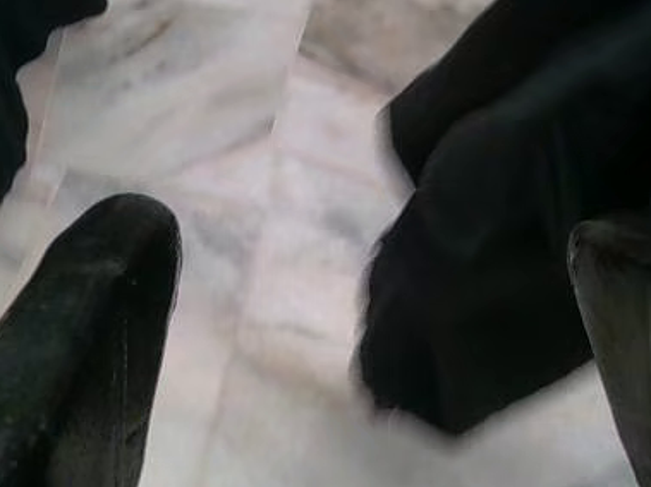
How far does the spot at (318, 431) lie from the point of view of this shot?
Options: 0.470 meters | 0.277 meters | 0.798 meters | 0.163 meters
0.798 meters
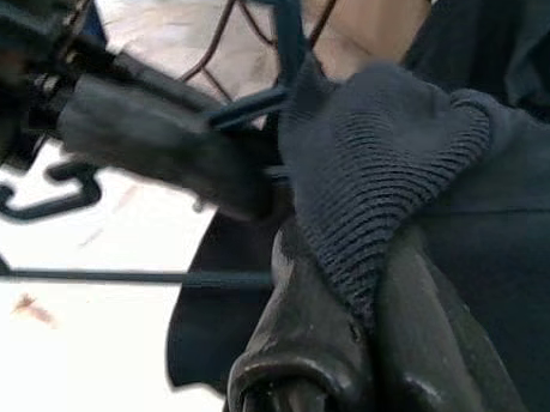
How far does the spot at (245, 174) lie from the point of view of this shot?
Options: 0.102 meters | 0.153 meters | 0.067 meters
0.153 meters
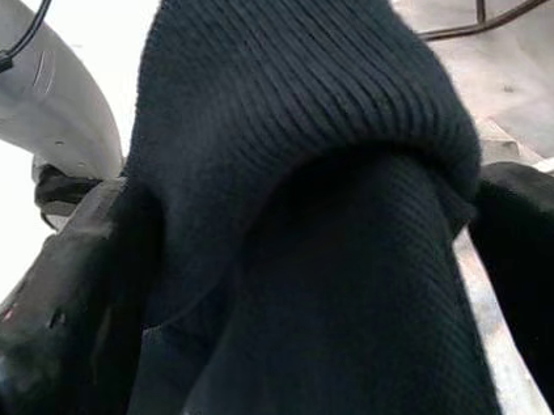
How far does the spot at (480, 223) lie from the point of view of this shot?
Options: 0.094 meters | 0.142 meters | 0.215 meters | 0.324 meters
0.094 meters
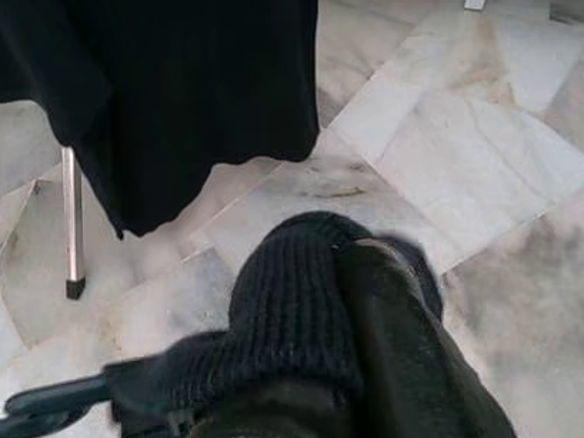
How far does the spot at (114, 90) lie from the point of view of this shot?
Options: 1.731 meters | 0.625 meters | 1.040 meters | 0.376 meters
0.625 meters
